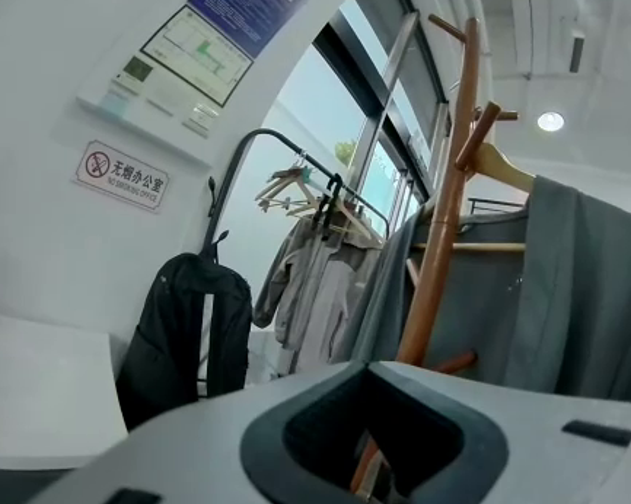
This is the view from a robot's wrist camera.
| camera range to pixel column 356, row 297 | 91.9 centimetres |
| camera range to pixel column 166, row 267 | 51.4 centimetres |
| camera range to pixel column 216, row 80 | 55.1 centimetres |
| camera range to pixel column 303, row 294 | 103.6 centimetres |
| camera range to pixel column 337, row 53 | 118.6 centimetres |
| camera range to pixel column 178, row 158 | 56.6 centimetres |
